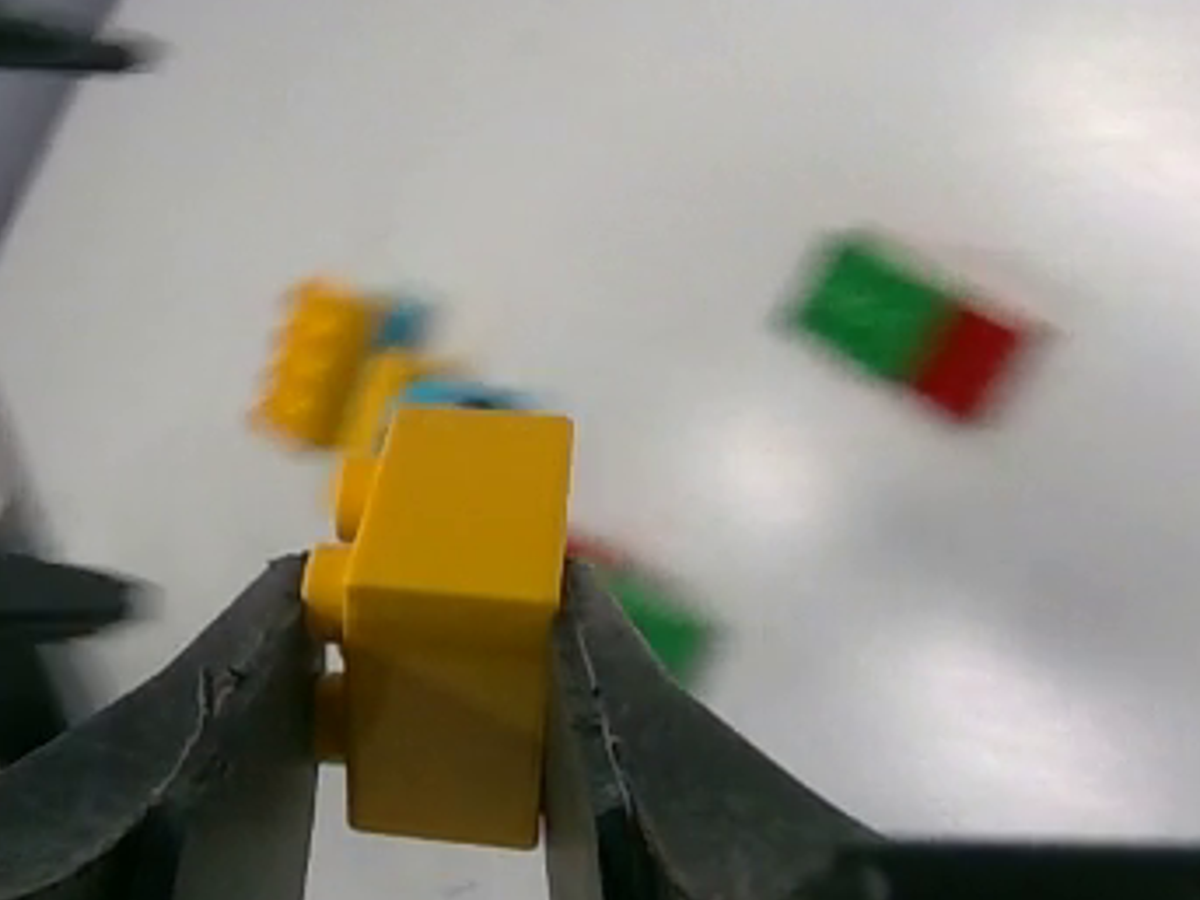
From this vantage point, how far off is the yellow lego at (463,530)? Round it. 5 in.
